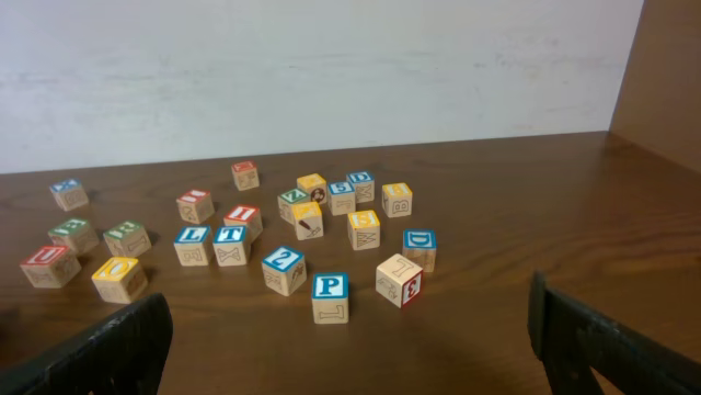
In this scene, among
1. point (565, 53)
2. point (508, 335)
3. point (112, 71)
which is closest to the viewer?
point (508, 335)

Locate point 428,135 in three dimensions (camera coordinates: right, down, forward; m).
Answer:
(0.145, -0.107, 0.631)

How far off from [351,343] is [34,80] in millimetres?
599

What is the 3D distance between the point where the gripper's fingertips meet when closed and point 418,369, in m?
0.201

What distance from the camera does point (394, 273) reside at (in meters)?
0.310

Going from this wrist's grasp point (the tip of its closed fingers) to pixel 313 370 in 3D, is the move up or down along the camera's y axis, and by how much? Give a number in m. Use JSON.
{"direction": "down", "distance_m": 0.096}

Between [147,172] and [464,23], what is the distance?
0.556 meters

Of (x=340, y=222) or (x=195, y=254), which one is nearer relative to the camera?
(x=195, y=254)

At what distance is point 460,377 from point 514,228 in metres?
0.212

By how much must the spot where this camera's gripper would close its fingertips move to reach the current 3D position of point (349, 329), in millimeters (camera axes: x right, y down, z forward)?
(3, 77, 202)

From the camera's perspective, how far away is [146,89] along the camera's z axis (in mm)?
545

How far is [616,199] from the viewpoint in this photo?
17.95 inches

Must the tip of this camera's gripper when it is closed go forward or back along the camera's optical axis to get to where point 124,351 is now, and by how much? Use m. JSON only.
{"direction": "back", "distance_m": 0.022}

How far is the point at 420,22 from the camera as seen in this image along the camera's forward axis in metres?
0.541

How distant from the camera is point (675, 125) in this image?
54.1 cm

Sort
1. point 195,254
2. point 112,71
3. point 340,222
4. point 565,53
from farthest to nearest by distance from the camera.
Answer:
point 565,53
point 112,71
point 340,222
point 195,254

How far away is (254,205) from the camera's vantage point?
47.2 cm

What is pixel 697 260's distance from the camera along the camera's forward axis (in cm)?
35.2

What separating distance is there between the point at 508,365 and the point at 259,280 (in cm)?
22.9

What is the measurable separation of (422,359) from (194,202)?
310 millimetres

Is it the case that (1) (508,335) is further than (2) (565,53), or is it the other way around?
(2) (565,53)

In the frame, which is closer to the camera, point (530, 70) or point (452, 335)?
point (452, 335)

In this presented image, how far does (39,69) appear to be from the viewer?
1.694 feet

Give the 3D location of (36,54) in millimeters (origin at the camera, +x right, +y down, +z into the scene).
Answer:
(-447, -204, 507)

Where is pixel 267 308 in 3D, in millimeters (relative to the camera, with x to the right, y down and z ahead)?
(-71, 101, 320)

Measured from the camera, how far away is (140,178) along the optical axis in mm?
556

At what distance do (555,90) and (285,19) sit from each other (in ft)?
1.548
